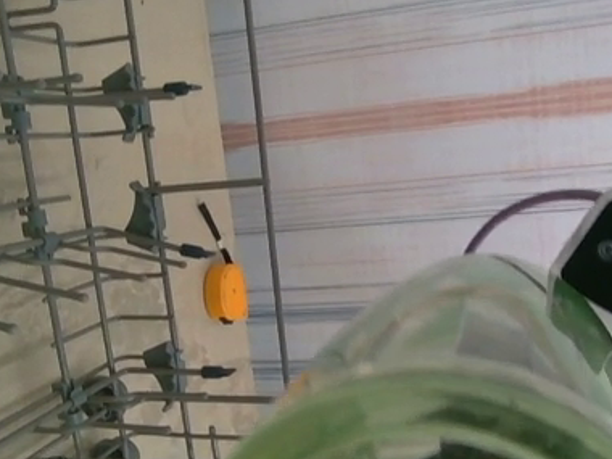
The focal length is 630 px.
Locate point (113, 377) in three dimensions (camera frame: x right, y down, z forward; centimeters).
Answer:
(-13.6, 10.6, 45.6)

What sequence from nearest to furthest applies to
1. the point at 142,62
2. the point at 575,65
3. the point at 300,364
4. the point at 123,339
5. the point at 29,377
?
the point at 29,377, the point at 123,339, the point at 142,62, the point at 575,65, the point at 300,364

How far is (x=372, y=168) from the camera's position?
0.73 metres

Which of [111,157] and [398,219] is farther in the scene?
[398,219]

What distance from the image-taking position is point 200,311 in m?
0.63

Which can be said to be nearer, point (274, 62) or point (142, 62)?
point (142, 62)

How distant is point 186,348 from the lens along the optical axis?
60.4cm

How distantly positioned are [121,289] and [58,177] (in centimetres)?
10.4

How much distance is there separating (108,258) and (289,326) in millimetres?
334

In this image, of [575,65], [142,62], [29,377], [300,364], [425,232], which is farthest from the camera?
[300,364]

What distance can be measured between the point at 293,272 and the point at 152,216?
0.38m

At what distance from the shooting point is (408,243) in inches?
28.95

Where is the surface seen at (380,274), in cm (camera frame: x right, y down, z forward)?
(9.1, 5.5, 75.1)

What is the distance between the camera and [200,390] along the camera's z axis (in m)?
0.62

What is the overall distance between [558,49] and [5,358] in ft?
1.92

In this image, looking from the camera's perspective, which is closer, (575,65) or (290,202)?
(575,65)

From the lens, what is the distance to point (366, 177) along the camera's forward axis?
73.9 centimetres

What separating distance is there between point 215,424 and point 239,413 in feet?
0.19

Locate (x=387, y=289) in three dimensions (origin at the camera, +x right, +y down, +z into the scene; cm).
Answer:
(9.9, 7.2, 75.0)

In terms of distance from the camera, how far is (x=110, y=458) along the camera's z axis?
462mm

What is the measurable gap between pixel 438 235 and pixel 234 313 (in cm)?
25.0

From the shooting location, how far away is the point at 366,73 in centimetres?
72.1

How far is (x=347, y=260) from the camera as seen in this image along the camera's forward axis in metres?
0.76
